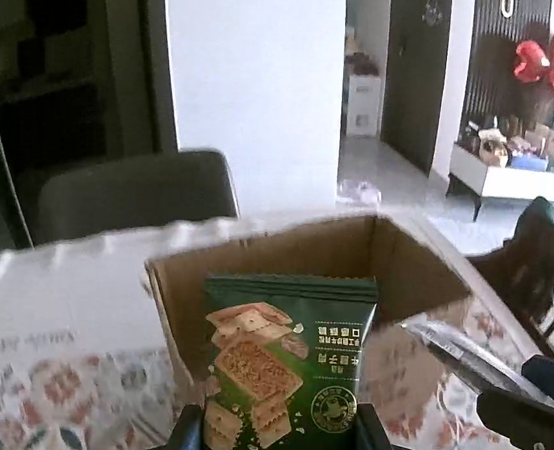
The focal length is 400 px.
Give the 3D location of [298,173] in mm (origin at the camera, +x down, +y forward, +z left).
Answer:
(-200, 1526, -83)

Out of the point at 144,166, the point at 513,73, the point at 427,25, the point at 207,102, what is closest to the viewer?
the point at 144,166

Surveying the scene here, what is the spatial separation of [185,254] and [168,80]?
109.2cm

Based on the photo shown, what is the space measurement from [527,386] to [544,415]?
0.030 metres

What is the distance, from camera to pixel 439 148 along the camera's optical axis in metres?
2.642

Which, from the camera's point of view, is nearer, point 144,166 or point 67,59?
point 144,166

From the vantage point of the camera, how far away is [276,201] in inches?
61.50

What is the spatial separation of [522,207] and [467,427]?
98.76 inches

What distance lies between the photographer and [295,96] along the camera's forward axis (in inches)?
54.00

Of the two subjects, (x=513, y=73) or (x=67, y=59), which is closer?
(x=67, y=59)

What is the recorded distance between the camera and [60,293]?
0.524 metres

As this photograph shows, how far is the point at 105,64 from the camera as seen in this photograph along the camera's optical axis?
4.551 ft

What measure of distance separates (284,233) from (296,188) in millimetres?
1208

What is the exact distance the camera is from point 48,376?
38.5 centimetres

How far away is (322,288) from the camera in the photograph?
4.48 inches

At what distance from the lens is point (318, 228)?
37.3 centimetres

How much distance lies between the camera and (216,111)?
4.382 ft

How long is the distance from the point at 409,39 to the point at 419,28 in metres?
0.165

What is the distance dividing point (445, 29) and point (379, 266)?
265.6cm

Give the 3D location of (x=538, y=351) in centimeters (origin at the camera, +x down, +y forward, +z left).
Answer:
(14.2, 41.0, -33.8)

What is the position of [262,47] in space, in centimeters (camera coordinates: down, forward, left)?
(-61.2, 125.9, 4.9)

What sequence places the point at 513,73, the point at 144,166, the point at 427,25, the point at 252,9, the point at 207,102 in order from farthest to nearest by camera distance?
1. the point at 427,25
2. the point at 513,73
3. the point at 207,102
4. the point at 252,9
5. the point at 144,166
